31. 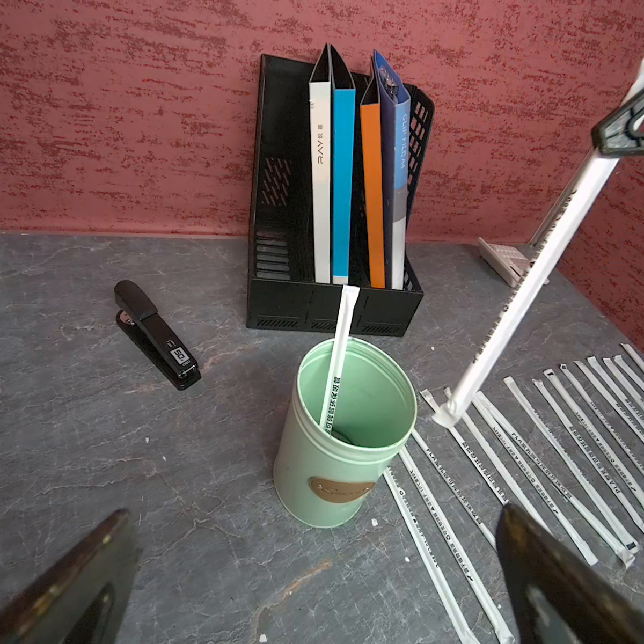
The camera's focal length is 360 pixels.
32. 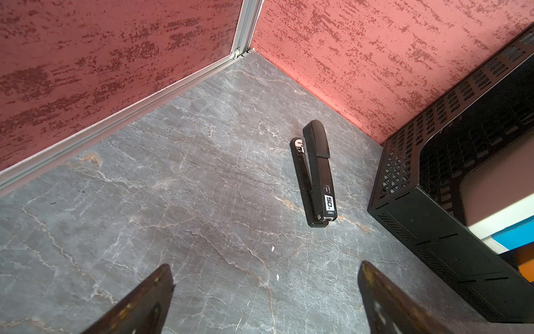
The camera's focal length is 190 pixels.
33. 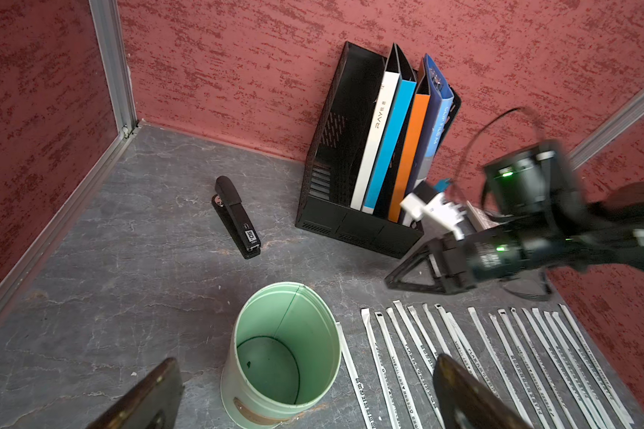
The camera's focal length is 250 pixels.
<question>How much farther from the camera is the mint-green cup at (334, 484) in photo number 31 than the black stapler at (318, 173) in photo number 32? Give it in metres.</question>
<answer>0.043 m</answer>
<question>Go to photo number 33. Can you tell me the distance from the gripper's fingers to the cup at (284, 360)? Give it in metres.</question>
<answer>approx. 0.292 m</answer>
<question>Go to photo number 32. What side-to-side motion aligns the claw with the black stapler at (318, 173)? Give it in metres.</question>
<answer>right: 0.075 m</answer>
